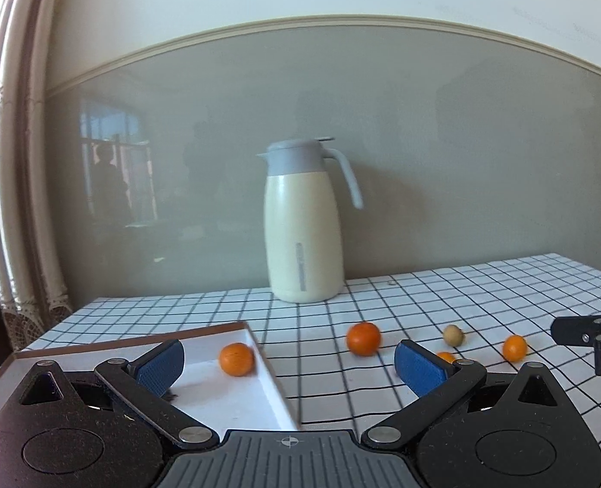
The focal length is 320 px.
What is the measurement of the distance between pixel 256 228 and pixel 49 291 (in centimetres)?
52.6

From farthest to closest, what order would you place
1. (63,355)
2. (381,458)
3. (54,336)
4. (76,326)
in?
(76,326) > (54,336) > (63,355) > (381,458)

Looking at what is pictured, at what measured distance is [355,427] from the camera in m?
0.245

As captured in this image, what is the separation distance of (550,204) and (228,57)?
85.5 centimetres

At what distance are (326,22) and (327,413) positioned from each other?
722 mm

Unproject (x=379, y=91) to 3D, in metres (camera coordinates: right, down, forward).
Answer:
(0.168, -0.323, 0.615)

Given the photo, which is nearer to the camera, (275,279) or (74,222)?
(275,279)

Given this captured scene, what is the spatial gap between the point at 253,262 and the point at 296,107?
13.20 inches

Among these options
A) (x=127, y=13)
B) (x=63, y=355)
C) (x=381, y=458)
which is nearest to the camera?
(x=381, y=458)

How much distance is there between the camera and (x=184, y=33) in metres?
0.595

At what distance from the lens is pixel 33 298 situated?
1.821ft

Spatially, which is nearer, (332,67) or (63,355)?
(63,355)

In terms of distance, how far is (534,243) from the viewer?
2.184 ft

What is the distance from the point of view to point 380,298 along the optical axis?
53.8 centimetres

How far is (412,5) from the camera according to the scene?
0.586m

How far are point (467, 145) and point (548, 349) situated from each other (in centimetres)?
49.1

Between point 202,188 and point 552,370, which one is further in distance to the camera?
point 202,188

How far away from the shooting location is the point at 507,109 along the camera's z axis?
2.017 feet

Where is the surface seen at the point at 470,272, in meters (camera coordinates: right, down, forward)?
(0.359, 0.056, 0.610)

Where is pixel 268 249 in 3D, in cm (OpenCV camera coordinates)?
(-5.6, 0.9, 56.4)

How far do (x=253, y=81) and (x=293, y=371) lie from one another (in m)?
0.560

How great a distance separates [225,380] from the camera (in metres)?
0.328

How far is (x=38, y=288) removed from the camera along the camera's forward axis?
57.4 cm
